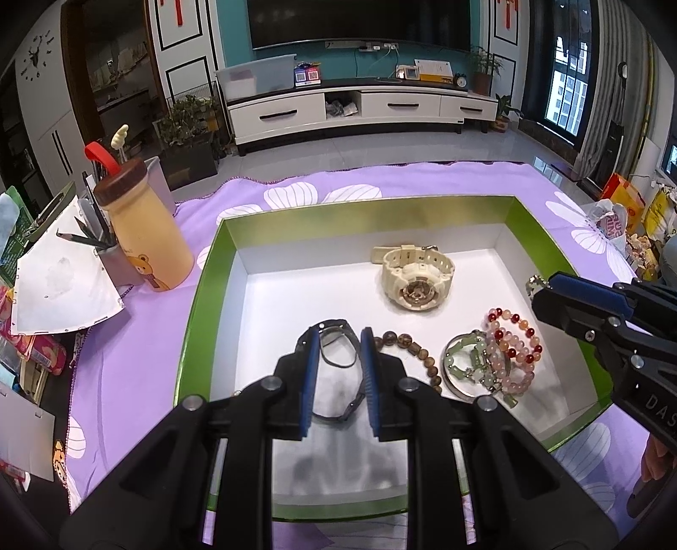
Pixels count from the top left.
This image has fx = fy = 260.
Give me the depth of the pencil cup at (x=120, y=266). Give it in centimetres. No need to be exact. about 22 cm
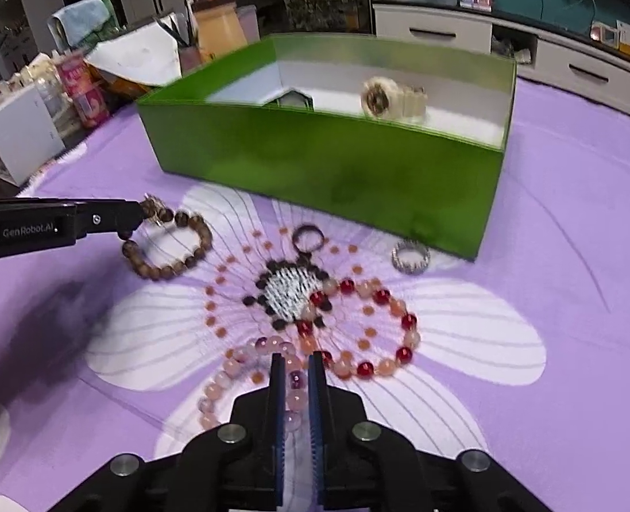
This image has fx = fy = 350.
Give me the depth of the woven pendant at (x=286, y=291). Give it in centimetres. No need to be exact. about 19 cm
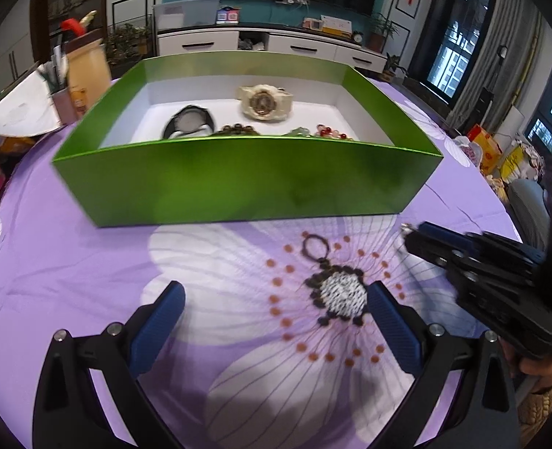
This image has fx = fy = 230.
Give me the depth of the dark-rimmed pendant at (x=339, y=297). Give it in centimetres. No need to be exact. about 14 cm
